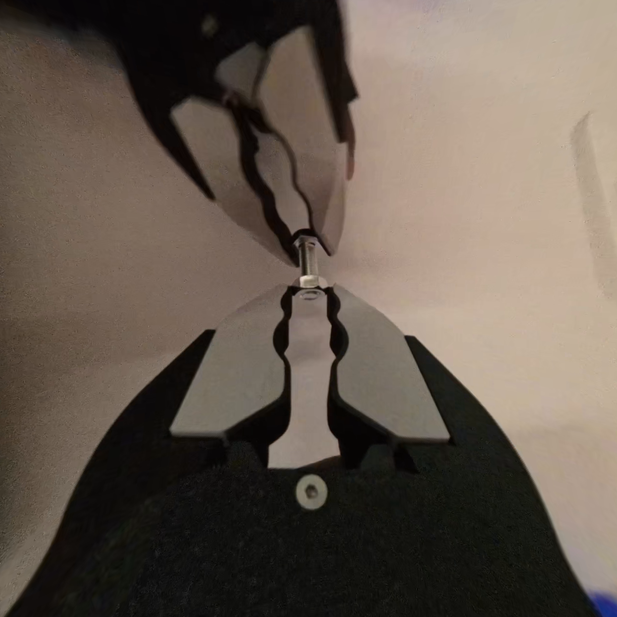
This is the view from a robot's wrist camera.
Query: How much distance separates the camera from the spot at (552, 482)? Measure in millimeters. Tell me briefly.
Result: Maybe 245 mm.
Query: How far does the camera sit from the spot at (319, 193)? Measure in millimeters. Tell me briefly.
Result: 127 mm.
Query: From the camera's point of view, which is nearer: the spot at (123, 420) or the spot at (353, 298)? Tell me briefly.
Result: It's the spot at (123, 420).
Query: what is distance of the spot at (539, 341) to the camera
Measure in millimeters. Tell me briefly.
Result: Looks like 261 mm.
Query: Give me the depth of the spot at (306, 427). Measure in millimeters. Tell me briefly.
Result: Roughly 197 mm.
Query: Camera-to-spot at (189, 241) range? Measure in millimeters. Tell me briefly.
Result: Looks like 187 mm.
